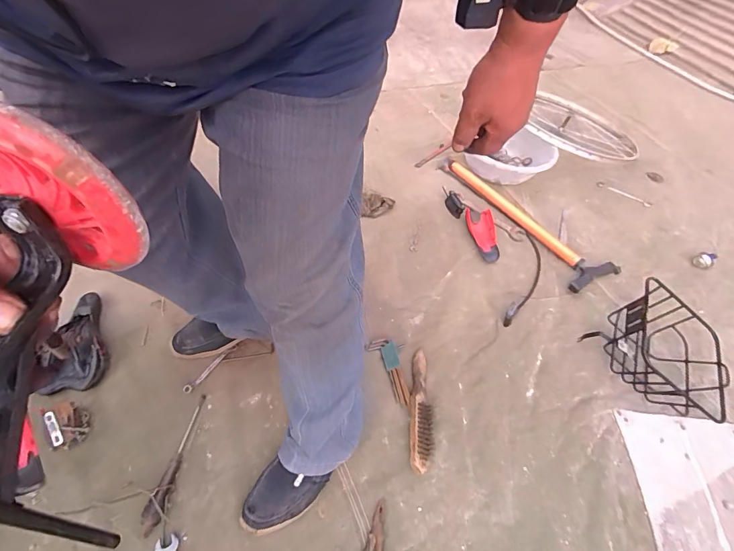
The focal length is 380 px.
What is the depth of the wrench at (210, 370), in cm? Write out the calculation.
Edge pixels: (184, 392), (238, 342)
Physical size across the line of sight ≈ 15.9 cm
Size in pixels = √((238 − 184)² + (392 − 342)²) = 74 px
Depth = focal length × physical size ÷ size in pixels = 380 × 15.9 ÷ 74 = 81.6 cm
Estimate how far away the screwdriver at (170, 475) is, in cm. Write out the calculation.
Edge pixels: (200, 395), (158, 524)
Physical size across the line of sight ≈ 25.5 cm
Size in pixels = √((200 − 158)² + (524 − 395)²) = 136 px
Depth = focal length × physical size ÷ size in pixels = 380 × 25.5 ÷ 136 = 71.2 cm
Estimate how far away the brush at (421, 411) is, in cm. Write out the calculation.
Edge pixels: (421, 350), (421, 473)
Physical size across the line of sight ≈ 26.3 cm
Size in pixels = 473 − 350 = 123 px
Depth = focal length × physical size ÷ size in pixels = 380 × 26.3 ÷ 123 = 81.3 cm
